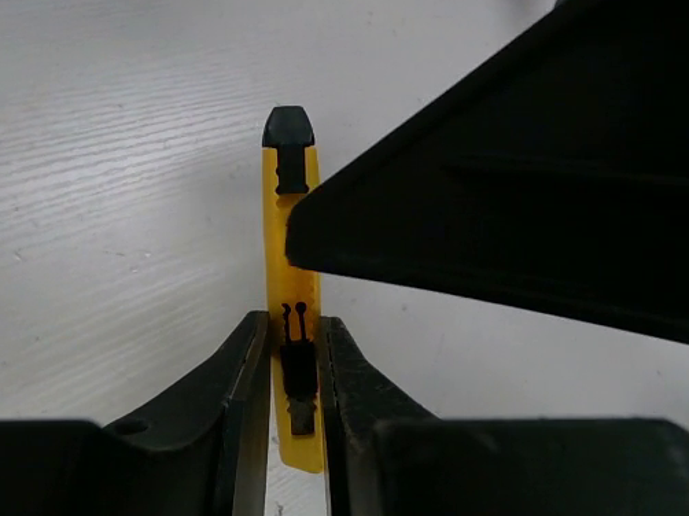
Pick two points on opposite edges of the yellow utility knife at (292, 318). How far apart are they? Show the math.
Actual size ≈ 9.9 cm
Endpoints: (289, 106), (295, 467)
Size in the image = √((295 − 289)² + (467 − 106)²) = 361 px
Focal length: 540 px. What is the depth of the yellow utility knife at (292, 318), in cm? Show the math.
Distance from the camera = focal length × actual size ÷ size in the image = 540 × 9.9 ÷ 361 = 14.8 cm
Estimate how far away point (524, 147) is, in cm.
9.4
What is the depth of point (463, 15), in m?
0.366
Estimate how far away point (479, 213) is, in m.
0.096
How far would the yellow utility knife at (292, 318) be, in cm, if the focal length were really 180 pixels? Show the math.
Distance from the camera = focal length × actual size ÷ size in the image = 180 × 9.9 ÷ 361 = 4.9 cm
